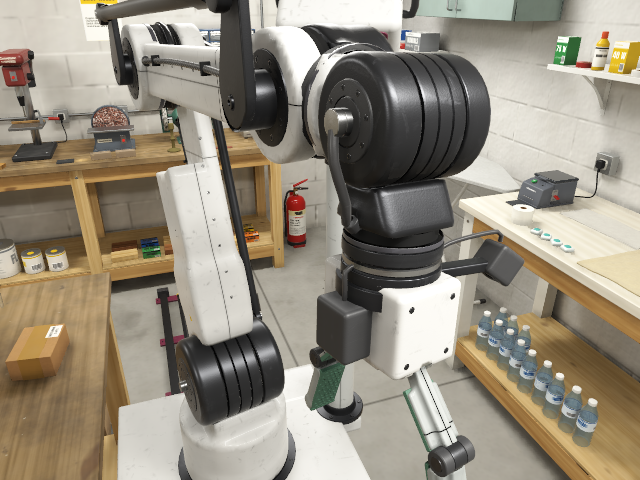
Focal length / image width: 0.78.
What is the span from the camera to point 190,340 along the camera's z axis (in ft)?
2.368

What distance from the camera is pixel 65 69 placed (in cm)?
312.7

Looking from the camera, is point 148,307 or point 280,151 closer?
point 280,151

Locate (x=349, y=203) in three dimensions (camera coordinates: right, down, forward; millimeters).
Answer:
(16, -20, 280)

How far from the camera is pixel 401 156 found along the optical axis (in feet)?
0.839

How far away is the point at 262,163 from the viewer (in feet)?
10.478

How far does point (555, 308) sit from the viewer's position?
265.0 cm

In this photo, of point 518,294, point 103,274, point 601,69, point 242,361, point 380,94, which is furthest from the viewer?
point 518,294

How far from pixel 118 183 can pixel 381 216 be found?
3.563 m

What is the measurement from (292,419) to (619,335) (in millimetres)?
1985

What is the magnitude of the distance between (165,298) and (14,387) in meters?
1.935

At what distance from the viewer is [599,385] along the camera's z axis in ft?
7.144

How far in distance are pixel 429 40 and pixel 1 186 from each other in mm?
2646

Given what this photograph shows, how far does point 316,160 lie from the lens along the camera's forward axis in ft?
12.927

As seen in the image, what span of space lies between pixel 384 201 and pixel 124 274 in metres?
3.190

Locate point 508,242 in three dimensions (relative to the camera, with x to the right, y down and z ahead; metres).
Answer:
(0.755, 0.010, 2.011)

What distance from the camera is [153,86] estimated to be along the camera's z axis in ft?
2.048

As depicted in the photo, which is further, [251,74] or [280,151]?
[280,151]

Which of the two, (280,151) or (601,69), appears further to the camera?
(601,69)

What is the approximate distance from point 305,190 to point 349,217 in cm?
375.1

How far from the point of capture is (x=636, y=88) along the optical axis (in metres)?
2.041

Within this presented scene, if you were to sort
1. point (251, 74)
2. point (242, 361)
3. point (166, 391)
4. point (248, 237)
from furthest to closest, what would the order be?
point (248, 237), point (166, 391), point (242, 361), point (251, 74)

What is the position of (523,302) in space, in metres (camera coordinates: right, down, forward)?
(1.168, 0.359, 2.883)
